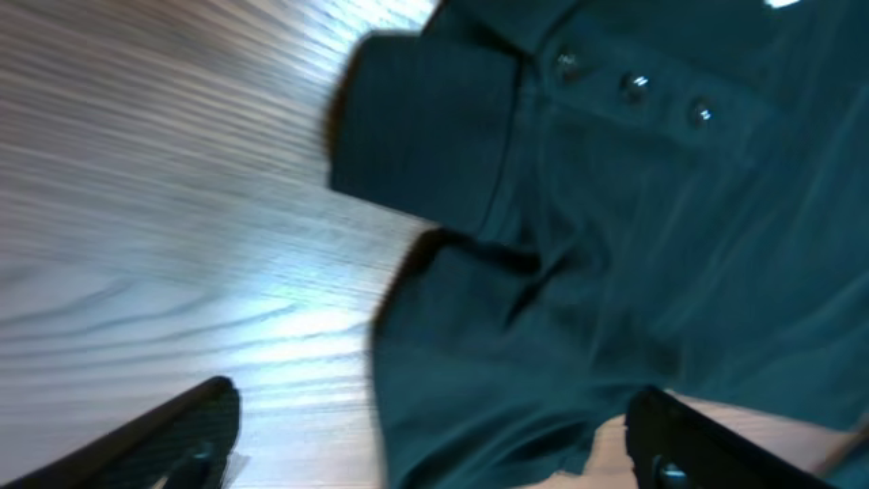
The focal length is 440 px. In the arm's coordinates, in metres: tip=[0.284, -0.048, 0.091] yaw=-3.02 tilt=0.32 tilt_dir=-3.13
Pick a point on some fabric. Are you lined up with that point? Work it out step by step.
Fabric: pixel (656, 211)
Where the gripper would land: (358, 216)
Gap right in the image ≈ 0.149 m
Gap up in the image ≈ -0.013 m
Image right, in the arm's axes = (cos(yaw), sin(yaw)) = (cos(-3.02), sin(-3.02)) = (-0.993, -0.121)
Image up, in the arm's axes = (-sin(yaw), cos(yaw)) = (0.121, -0.993)
Move = gap right × image right + gap up × image up = 0.149 × (-0.993, -0.121) + (-0.013) × (0.121, -0.993) = (-0.150, -0.005) m
New position = tip + move = (0.284, -0.048) + (-0.150, -0.005) = (0.134, -0.053) m
Length of the move = √((-0.150)² + (-0.005)²) = 0.150 m
Lined up (within 0.02 m)? 0.150 ≥ 0.02, so no
